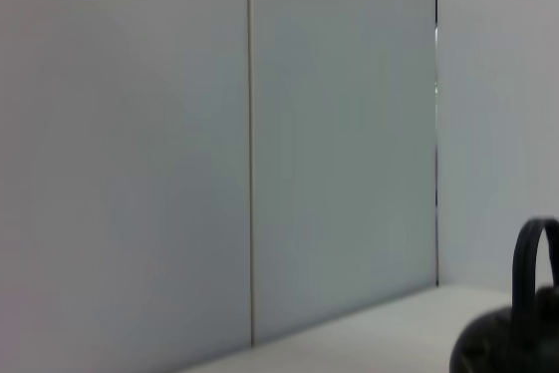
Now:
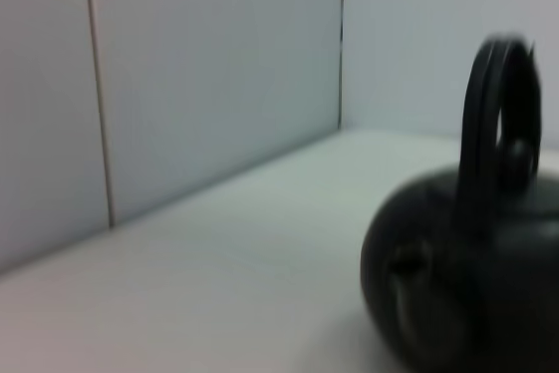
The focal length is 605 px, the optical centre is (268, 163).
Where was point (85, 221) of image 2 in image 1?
[236, 340]
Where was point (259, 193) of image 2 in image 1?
[368, 331]
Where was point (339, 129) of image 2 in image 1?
[437, 284]
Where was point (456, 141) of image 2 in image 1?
hidden
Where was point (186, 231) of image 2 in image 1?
[312, 354]
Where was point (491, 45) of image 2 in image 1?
[531, 224]
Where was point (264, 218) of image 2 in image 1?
[373, 350]
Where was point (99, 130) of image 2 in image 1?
[251, 270]
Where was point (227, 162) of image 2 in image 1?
[341, 303]
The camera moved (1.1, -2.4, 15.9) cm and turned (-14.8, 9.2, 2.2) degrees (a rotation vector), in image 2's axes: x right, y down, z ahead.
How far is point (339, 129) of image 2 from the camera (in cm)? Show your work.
Same point in image 1: (437, 284)
Lens distortion: small
Without the rotation = (437, 284) rotated by (14.8, -9.2, -2.2) degrees = (335, 120)
Shift in y = 120 - 129 = -9 px, too small to triangulate
Depth ≈ 78.3 cm
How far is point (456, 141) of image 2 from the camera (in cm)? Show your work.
Same point in image 1: hidden, so can't triangulate
Depth ≈ 71.2 cm
